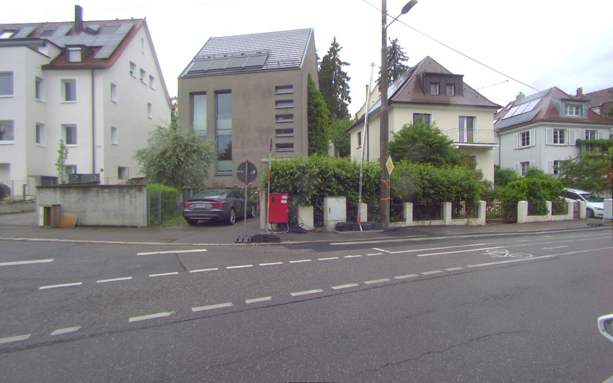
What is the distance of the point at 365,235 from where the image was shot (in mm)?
10217

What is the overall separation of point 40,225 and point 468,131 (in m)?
25.8

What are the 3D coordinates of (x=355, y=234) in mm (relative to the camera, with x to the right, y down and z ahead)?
(1551, 1300, 10369)

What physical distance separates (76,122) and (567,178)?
41183mm

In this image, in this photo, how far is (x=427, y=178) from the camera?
14.0 m

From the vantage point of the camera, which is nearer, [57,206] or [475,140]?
[57,206]

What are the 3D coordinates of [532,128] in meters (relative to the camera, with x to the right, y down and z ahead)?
(22.58, -6.37, 31.70)

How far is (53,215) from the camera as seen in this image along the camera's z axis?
11582 millimetres

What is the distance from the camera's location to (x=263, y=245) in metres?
8.33

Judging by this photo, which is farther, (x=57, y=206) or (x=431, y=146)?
(x=431, y=146)

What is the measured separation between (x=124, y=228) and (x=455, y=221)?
13.9 m

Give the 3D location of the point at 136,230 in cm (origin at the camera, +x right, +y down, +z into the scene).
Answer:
(-556, 114, 1012)

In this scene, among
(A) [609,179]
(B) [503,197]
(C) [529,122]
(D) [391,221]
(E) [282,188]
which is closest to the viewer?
(E) [282,188]

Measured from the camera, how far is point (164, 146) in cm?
1513

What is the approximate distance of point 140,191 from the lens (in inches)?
455

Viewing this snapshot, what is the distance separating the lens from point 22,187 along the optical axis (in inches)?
803

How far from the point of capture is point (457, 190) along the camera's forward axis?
1506 cm

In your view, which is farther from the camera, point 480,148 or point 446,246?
point 480,148

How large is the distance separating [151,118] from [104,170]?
7.89 metres

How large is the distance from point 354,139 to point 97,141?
21.8 metres

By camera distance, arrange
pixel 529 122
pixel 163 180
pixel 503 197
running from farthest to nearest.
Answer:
pixel 529 122 > pixel 503 197 > pixel 163 180

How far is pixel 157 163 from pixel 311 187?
7.92 metres

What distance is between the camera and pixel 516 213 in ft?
57.1
